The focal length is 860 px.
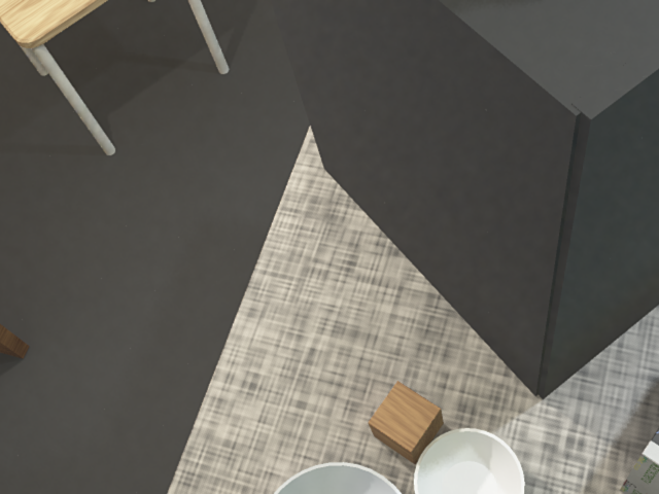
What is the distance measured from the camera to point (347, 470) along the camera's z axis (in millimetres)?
841

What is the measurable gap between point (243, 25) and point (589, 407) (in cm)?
183.5

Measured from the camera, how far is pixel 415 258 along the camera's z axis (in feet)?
3.08

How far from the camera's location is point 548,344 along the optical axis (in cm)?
74.3

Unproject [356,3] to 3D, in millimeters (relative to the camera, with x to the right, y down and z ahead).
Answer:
(20, -175, 616)

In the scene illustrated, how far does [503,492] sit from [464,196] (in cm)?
32.3

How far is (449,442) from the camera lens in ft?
2.77

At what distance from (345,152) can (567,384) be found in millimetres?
333

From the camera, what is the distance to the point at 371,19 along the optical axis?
0.61m

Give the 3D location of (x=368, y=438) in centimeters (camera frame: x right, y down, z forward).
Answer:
(4.0, 19.8, 88.3)

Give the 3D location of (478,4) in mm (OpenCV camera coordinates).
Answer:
(86, -141, 496)

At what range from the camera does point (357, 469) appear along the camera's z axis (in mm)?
836

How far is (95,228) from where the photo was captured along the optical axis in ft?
7.21

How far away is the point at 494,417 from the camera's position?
87.1cm

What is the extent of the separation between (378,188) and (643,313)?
0.987 feet

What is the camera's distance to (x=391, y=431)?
2.723ft

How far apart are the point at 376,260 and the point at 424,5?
48.1 cm
